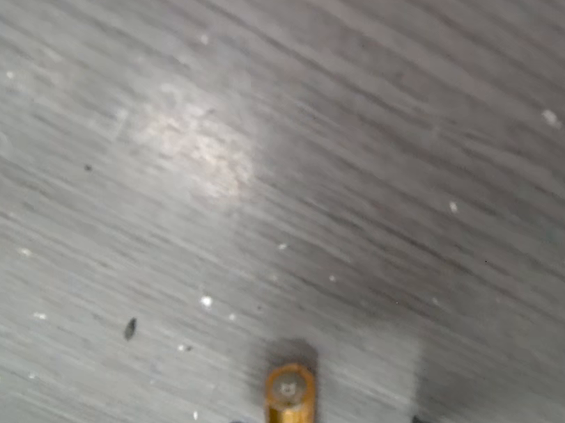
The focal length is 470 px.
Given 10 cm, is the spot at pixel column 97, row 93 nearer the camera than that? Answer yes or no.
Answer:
yes
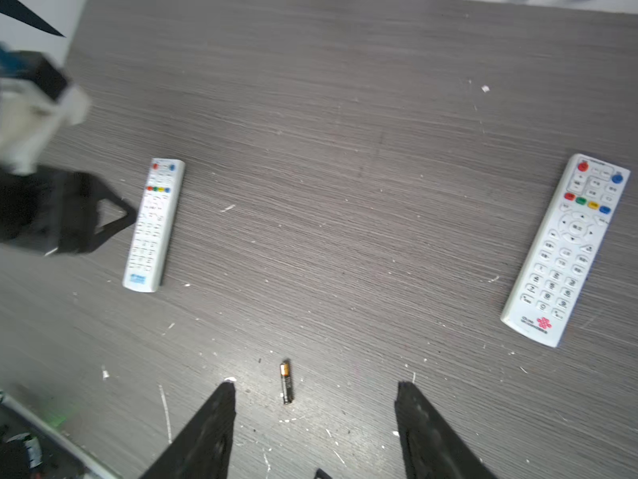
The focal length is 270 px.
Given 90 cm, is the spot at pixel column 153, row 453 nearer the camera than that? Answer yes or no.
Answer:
yes
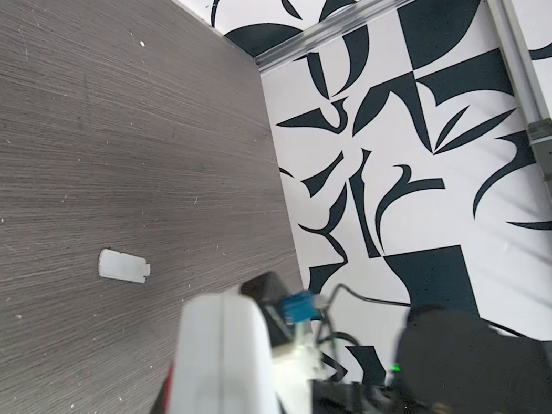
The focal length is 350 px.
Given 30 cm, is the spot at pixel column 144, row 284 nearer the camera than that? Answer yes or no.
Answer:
no
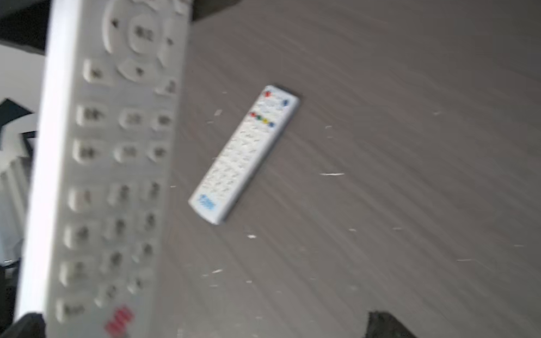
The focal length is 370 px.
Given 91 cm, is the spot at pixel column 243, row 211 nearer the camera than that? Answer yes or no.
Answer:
yes
